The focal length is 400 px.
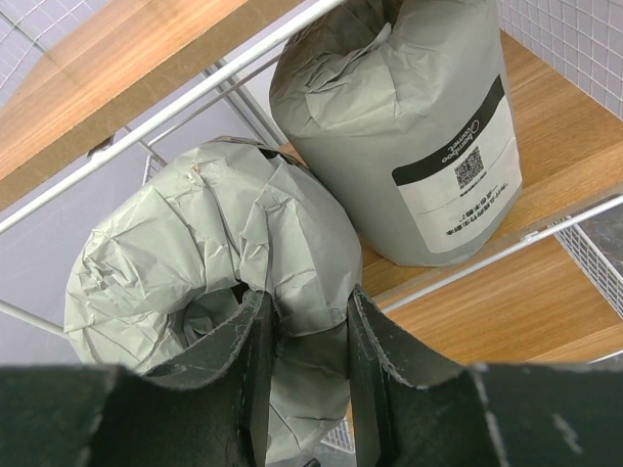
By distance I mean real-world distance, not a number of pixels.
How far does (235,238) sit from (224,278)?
0.045 feet

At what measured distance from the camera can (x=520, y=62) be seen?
268 mm

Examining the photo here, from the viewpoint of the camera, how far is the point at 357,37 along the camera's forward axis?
17.4cm

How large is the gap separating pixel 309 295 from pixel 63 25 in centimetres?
27.7

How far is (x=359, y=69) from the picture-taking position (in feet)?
0.481

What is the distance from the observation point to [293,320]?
0.416 feet

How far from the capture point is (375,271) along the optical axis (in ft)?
0.781

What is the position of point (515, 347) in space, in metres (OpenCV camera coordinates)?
(0.204, 0.115, 0.394)

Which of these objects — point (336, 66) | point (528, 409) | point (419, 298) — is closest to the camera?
point (528, 409)

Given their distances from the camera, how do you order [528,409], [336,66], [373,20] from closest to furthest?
[528,409] → [336,66] → [373,20]

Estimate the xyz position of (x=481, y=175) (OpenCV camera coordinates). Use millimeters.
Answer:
(74, -25, 173)

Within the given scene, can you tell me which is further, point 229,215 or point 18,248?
point 18,248

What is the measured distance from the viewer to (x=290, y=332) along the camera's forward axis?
0.128 m

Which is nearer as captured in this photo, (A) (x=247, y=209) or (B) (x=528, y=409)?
(B) (x=528, y=409)

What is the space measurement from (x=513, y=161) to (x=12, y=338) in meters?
0.575

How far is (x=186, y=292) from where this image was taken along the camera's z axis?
128 mm

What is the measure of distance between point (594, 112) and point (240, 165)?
0.209 m

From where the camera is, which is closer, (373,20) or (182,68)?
(182,68)

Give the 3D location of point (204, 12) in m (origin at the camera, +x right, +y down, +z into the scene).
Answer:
(-0.033, -0.068, 0.123)

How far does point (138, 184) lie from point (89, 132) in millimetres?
489

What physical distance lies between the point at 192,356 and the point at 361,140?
97 millimetres

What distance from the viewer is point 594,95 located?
0.731ft

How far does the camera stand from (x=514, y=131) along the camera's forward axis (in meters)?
0.180
